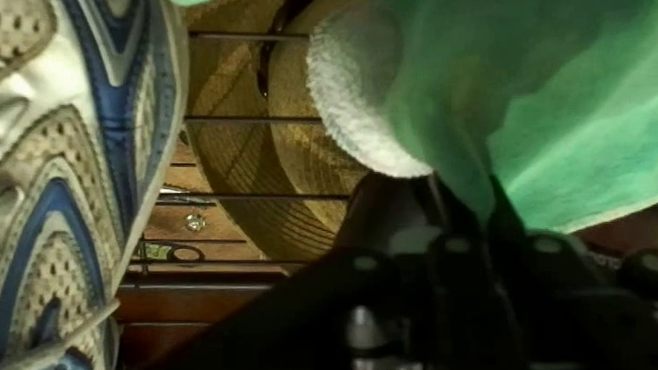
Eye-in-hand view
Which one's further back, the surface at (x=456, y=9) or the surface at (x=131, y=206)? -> The surface at (x=131, y=206).
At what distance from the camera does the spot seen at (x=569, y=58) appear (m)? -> 0.153 m.
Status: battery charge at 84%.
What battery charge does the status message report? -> The reported battery charge is 84%.
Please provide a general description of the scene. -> A white and blue athletic shoe with perforated panels occupies the left side, while green fabric and a fuzzy white item appear at the upper right. Behind thin dark wires, there is a woven tan item that resembles a straw hat. Dark mechanical parts, probably belonging to the gripper, extend across the lower right.
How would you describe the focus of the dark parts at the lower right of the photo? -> Blurry and out of focus.
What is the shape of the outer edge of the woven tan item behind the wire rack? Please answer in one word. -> Curved
